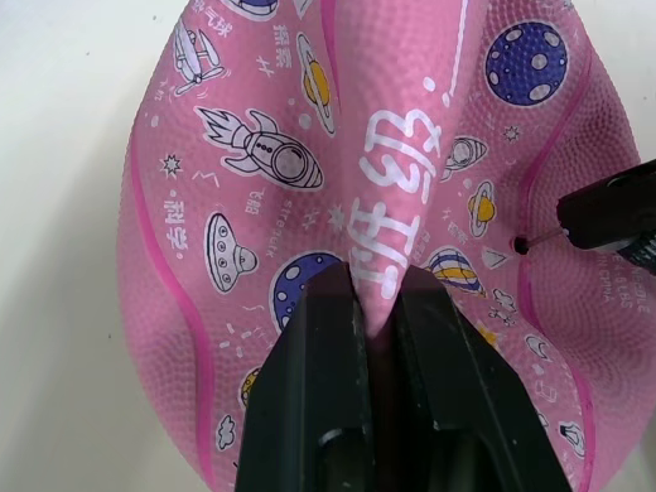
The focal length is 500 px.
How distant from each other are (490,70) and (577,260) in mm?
61

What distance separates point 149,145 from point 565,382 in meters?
0.116

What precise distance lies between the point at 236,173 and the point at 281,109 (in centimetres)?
2.0

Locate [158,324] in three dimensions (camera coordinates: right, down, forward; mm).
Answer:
(-42, 20, 123)

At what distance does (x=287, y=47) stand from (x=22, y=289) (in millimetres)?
187

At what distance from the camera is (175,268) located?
0.124m

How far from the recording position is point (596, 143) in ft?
0.484

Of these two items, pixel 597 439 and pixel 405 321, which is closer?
pixel 405 321

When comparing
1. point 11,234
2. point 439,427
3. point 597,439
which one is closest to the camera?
point 439,427

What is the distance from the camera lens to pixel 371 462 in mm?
59

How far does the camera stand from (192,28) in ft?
0.407

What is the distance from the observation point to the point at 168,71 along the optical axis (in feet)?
0.417

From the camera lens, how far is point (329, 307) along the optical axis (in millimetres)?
73

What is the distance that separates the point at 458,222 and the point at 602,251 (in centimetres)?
4.1

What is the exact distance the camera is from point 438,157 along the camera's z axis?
0.241ft

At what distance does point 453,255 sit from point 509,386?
0.087 m

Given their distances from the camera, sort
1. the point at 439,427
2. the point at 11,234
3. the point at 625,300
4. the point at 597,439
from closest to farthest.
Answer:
the point at 439,427, the point at 597,439, the point at 625,300, the point at 11,234

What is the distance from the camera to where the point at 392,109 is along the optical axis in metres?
0.070

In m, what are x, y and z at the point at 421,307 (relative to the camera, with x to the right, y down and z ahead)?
(0.014, 0.009, 0.072)

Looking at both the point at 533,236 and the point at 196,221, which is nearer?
the point at 196,221

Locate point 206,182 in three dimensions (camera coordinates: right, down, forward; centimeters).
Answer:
(-3.1, -1.6, 12.7)

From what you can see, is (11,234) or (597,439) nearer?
(597,439)

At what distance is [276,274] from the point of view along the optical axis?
0.422ft
